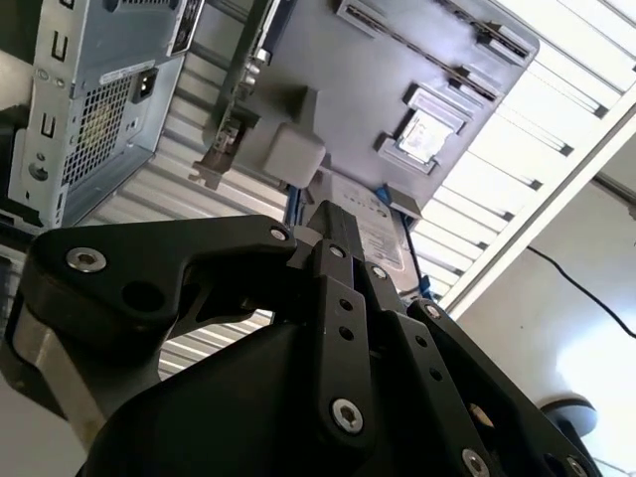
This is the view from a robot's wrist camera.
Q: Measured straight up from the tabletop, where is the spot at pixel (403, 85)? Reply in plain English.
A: It's 0.0 centimeters up.
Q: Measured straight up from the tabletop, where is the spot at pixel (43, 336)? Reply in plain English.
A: Its height is 29.3 centimeters.
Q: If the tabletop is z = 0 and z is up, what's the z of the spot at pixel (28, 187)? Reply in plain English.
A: Its height is 15.8 centimeters.
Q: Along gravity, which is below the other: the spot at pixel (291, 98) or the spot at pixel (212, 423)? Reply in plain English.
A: The spot at pixel (291, 98) is lower.
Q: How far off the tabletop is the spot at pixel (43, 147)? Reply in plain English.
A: Its height is 15.8 centimeters.
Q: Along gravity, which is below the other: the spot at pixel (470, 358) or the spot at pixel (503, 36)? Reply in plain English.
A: The spot at pixel (503, 36) is lower.
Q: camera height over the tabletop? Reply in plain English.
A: It's 34.3 centimeters up.
